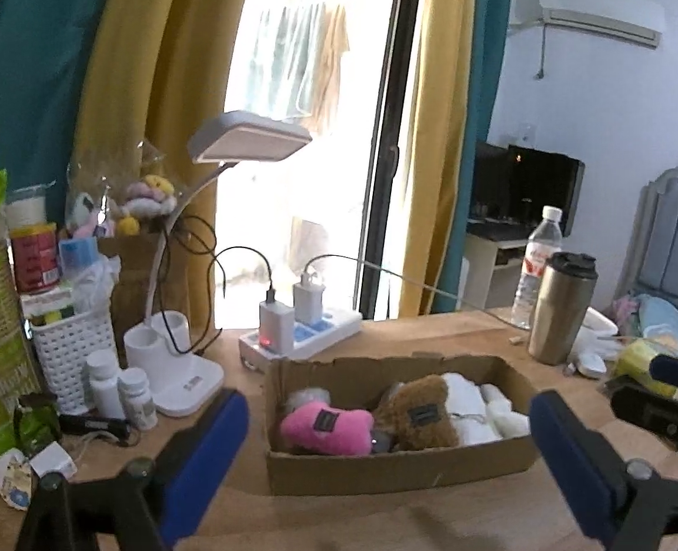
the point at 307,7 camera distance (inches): 56
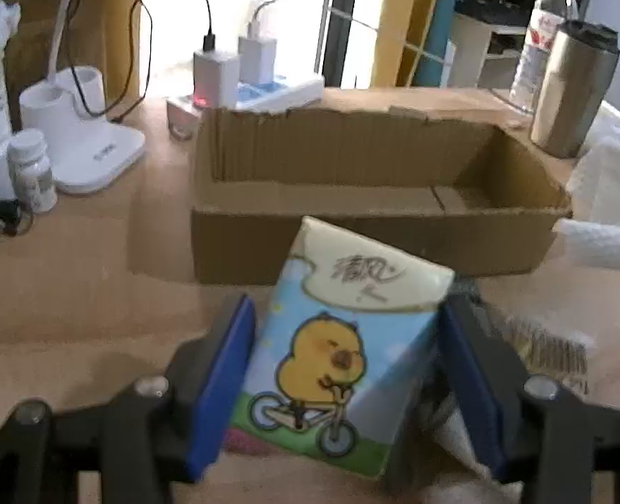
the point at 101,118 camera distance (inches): 14
